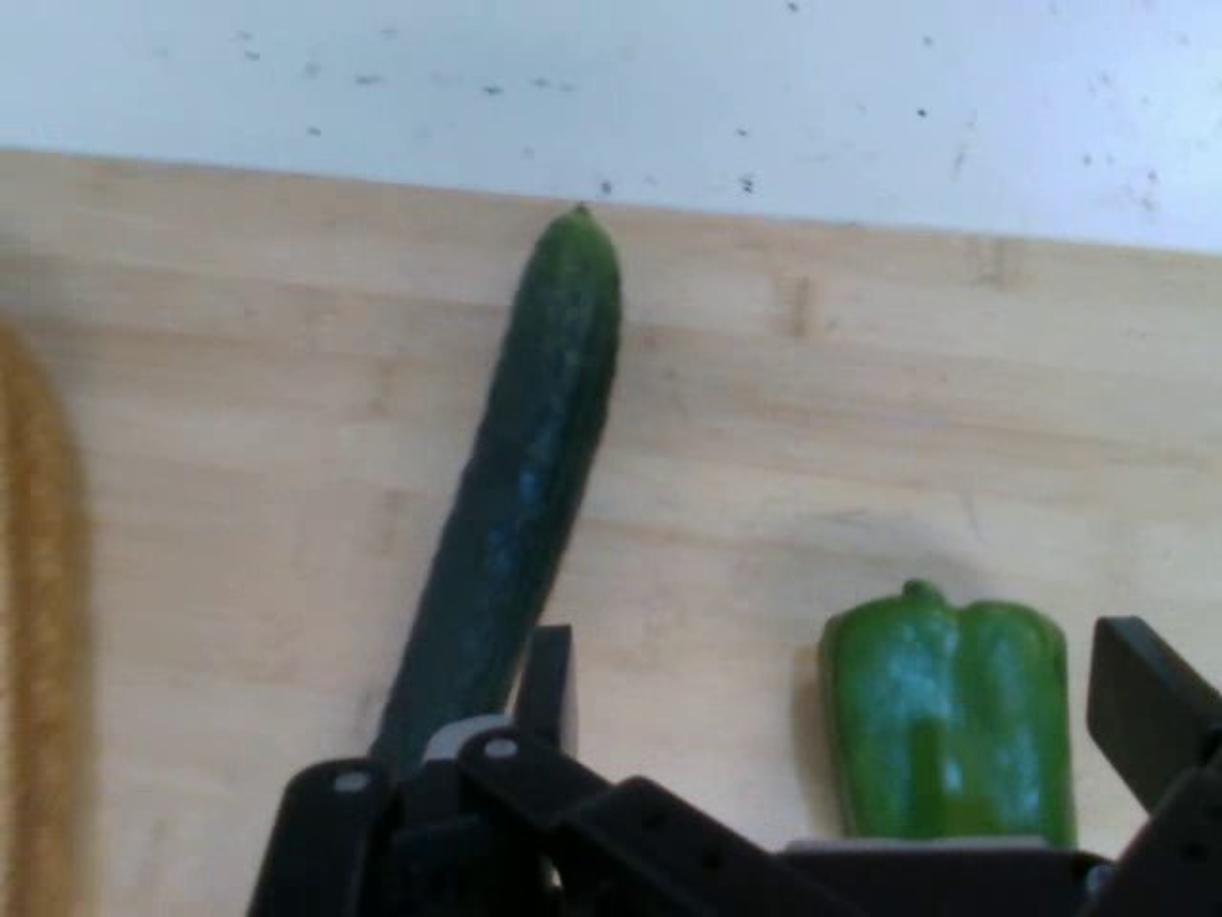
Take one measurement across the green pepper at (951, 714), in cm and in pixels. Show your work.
Actual size ≈ 5.9 cm
Edges: (827, 721), (1065, 709)
Size in the image = √((1065 − 827)² + (721 − 709)²) = 238 px
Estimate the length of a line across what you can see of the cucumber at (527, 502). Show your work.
Actual size ≈ 3.7 cm
Edges: (460, 481), (573, 517)
Size in the image = √((573 − 460)² + (517 − 481)²) = 119 px
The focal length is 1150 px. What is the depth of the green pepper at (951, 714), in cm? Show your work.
Depth = focal length × actual size ÷ size in the image = 1150 × 5.9 ÷ 238 = 28.5 cm
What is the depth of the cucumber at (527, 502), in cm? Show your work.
Depth = focal length × actual size ÷ size in the image = 1150 × 3.7 ÷ 119 = 35.8 cm
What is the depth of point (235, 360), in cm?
42.5
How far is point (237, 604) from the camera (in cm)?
39.4
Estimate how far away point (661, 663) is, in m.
0.37
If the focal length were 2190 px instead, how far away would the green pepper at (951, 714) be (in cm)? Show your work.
Depth = focal length × actual size ÷ size in the image = 2190 × 5.9 ÷ 238 = 54.3 cm
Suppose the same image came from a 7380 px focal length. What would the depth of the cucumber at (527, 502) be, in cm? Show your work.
Depth = focal length × actual size ÷ size in the image = 7380 × 3.7 ÷ 119 = 229.5 cm
